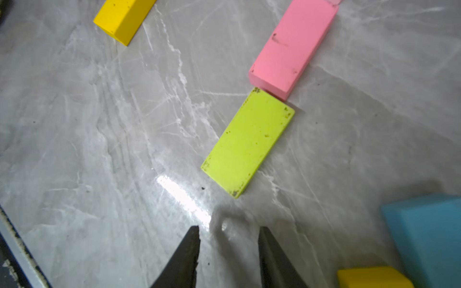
Q: How far ahead of your fingertips is the pink block near 293,48, counting only the way the gripper faces? A rough figure will do.
A: Close to 53 mm.
Q: In order to align with the pink block near 293,48, should the arm translate left or right?
A: I'd say right.
Q: What translation, sideways and vertical only, points the jaws at the green block near 248,142? A rough figure will do.
A: Translate 11 mm to the right and 44 mm up.
Q: Along the direction of approach, how far does the green block near 248,142 lie ahead of the tips? A rough figure will do.
A: 27 mm in the pointing direction.
